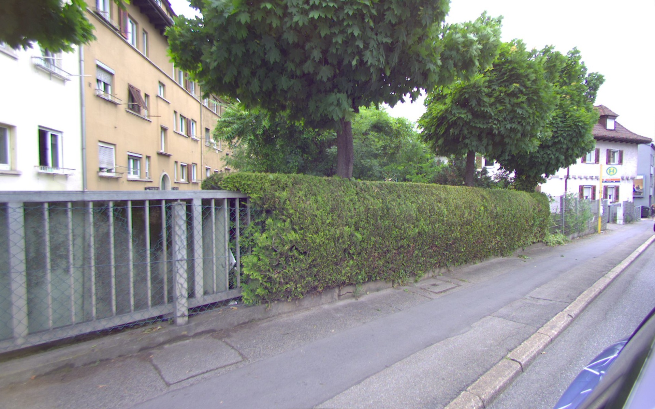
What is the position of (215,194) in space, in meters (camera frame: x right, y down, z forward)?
(-1.09, -0.06, 3.42)

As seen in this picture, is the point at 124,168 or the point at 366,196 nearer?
the point at 366,196

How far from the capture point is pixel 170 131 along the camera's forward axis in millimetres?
19766

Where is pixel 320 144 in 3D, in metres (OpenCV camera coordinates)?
(-0.10, -2.23, 14.02)

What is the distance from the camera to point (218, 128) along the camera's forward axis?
12823mm

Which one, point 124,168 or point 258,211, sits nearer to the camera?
point 258,211

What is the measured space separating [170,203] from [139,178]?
48.3 ft

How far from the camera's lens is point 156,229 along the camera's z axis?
3.15 m

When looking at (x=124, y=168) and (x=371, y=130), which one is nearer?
(x=371, y=130)

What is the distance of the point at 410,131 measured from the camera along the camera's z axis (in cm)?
1243

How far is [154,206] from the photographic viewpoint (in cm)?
314

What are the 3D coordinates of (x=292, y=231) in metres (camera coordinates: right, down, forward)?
(-0.34, 0.34, 3.82)

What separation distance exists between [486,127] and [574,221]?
9.27 meters

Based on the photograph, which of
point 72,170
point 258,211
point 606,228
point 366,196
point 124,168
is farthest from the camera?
point 606,228

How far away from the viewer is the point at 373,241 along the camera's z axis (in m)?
4.73

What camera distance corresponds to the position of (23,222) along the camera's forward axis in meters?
2.44

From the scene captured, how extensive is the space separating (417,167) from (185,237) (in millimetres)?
12686

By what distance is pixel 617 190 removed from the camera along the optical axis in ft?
92.9

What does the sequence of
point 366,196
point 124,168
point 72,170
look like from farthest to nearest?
point 124,168, point 72,170, point 366,196

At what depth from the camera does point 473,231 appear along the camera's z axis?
22.2 feet

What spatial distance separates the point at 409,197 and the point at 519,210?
464cm

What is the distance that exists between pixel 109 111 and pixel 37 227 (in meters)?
13.2

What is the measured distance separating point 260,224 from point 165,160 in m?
17.5
